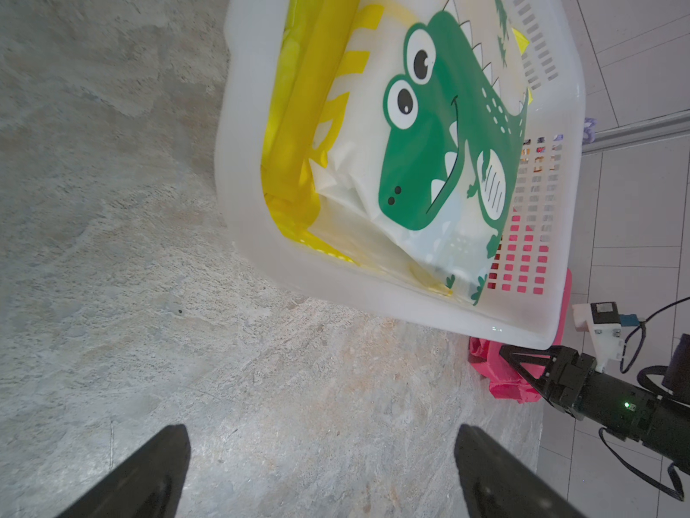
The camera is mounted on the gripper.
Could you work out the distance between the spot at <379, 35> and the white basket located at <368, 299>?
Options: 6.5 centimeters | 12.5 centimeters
12.5 centimeters
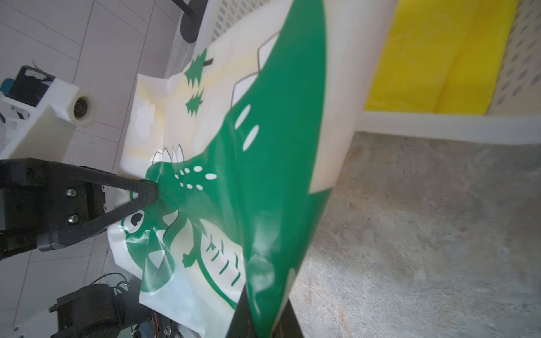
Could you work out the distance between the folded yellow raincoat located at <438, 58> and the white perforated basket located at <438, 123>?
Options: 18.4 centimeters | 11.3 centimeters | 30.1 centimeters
11.3 centimeters
